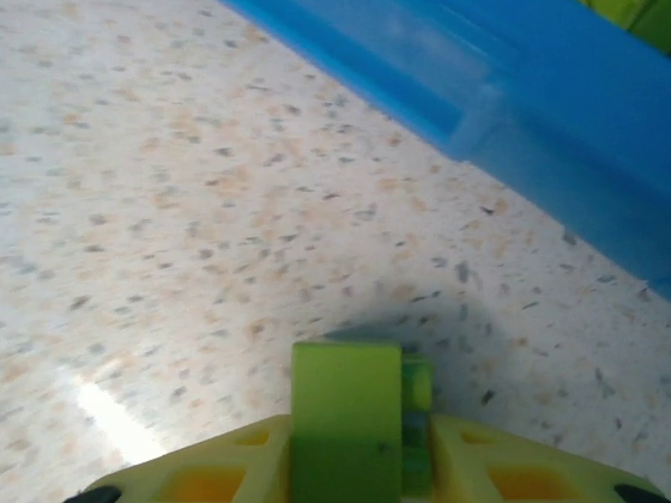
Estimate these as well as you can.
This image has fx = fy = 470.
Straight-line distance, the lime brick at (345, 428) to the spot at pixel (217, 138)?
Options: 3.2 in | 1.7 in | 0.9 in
3.2 in
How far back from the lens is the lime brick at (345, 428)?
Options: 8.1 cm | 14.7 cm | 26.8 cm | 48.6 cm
8.1 cm
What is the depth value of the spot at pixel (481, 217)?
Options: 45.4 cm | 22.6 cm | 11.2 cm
11.2 cm
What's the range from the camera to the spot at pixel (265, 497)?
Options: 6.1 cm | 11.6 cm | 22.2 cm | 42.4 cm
6.1 cm
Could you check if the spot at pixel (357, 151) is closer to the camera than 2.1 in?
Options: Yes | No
No
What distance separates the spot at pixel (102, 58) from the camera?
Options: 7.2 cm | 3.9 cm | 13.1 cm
13.1 cm
